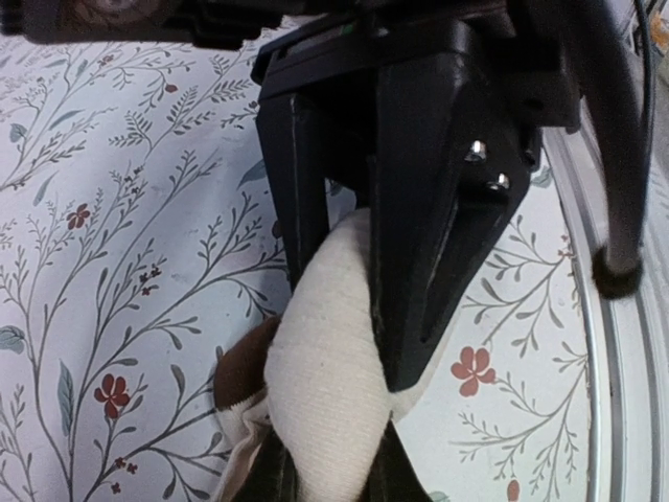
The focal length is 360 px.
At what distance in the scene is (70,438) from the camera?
0.09 m

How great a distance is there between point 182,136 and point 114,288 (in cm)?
8.7

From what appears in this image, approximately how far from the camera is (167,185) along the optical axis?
0.15 metres

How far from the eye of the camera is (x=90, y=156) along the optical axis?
160 mm

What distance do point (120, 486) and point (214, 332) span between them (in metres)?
0.07

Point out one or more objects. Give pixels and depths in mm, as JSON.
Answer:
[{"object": "socks", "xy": [325, 388], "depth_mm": 72}]

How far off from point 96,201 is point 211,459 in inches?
4.99

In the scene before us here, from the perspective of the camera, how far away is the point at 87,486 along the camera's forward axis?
0.276 ft

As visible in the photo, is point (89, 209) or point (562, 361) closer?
point (562, 361)

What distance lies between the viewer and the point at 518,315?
0.13 metres

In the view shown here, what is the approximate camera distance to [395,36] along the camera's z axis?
7.0cm

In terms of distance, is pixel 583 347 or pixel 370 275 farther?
pixel 583 347

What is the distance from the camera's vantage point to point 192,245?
137 millimetres

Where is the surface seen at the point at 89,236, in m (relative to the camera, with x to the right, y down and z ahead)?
(-0.109, -0.004, 0.135)

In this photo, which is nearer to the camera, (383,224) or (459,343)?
(383,224)

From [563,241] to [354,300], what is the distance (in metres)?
0.13

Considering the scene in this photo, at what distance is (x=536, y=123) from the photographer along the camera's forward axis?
81mm

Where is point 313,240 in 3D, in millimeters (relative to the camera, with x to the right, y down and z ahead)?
(-5, -2, 101)
